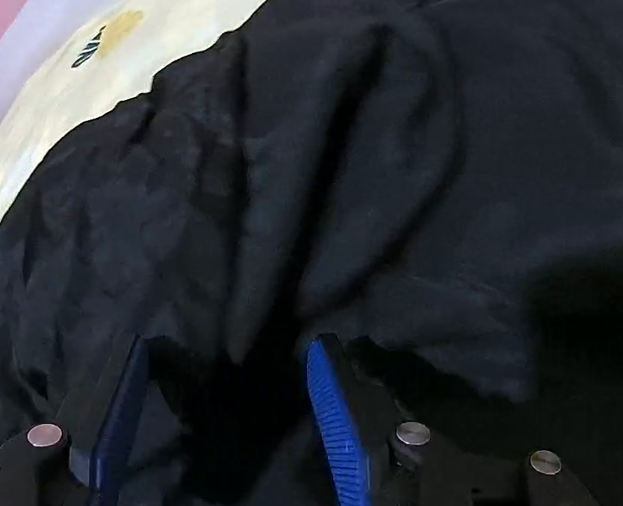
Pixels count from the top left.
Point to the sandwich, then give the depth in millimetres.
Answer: This photo doesn't show any sandwich.
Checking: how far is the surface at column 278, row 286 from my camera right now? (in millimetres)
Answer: I'd say 143 millimeters.
